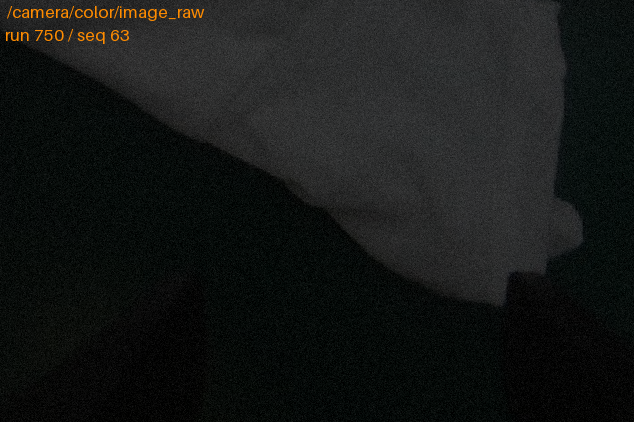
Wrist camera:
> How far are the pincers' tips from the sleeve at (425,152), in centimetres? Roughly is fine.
10 centimeters
